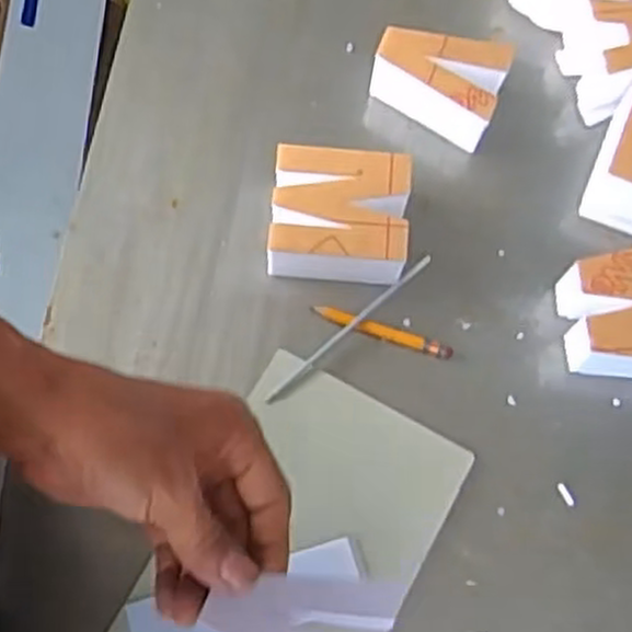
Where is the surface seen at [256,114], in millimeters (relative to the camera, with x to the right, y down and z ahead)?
(-41, -138, 581)

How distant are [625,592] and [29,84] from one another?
4.343 ft

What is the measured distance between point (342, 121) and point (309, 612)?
35.1 cm

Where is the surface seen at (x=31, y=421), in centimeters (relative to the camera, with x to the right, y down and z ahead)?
(-11.2, 4.1, 32.5)

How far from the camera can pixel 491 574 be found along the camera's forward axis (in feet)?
1.596

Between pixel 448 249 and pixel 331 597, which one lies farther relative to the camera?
pixel 448 249

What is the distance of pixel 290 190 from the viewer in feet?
1.676

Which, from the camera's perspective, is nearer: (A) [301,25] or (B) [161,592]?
(B) [161,592]

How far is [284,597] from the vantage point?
0.354m

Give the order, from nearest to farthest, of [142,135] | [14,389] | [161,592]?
[14,389] < [161,592] < [142,135]

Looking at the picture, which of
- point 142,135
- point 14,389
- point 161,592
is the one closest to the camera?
point 14,389

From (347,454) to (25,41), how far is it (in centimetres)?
124.9

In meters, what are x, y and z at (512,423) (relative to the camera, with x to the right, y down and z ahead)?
(0.121, 0.067, 0.516)

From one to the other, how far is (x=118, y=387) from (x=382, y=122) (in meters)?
0.313

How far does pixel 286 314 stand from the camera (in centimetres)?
52.8

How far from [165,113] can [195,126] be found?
2.2 cm

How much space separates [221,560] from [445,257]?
26.7cm

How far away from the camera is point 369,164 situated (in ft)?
1.695

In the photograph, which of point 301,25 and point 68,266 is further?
point 301,25

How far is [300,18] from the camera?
60.5 centimetres

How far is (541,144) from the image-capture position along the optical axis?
0.584m

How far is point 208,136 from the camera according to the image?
0.571m

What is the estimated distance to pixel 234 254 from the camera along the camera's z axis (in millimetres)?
542
